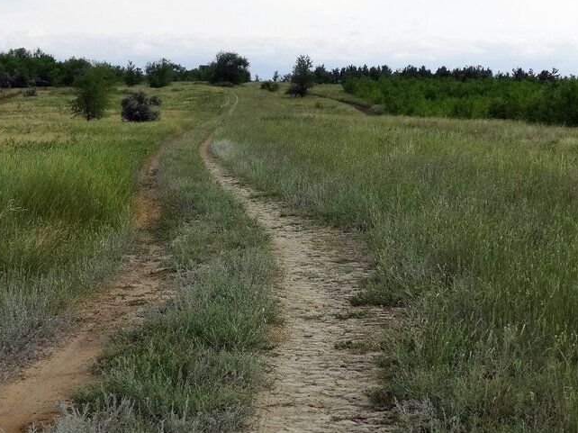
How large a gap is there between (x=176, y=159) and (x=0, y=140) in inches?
525

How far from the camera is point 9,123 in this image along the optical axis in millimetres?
54015

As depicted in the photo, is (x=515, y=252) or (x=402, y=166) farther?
(x=402, y=166)

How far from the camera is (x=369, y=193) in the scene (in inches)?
473

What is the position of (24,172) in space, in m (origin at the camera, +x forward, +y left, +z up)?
(12.87, 4.43, 0.74)

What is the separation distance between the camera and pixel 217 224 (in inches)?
452

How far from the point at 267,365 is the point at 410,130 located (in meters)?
25.8

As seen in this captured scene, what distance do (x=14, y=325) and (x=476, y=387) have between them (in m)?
3.96

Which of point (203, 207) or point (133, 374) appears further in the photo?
point (203, 207)

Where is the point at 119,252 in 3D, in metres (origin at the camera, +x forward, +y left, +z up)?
(10.25, 2.25, -0.48)

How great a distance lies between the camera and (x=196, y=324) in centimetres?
619

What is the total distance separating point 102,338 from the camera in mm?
6653

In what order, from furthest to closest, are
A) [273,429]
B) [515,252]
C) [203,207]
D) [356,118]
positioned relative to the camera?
[356,118] > [203,207] > [515,252] > [273,429]

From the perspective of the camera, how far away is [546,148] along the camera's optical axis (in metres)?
21.6

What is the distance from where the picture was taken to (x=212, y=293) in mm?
7133

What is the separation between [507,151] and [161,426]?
1471 cm

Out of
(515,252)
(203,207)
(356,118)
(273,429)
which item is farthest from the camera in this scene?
(356,118)

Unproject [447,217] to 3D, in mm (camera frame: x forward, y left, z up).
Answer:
(9030, -1824, -10)

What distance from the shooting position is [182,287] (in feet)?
25.1

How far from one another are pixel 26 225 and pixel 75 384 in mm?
5889

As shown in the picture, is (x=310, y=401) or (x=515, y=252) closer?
(x=310, y=401)

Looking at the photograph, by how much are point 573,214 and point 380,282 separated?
2.96m

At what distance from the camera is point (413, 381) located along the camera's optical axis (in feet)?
16.1
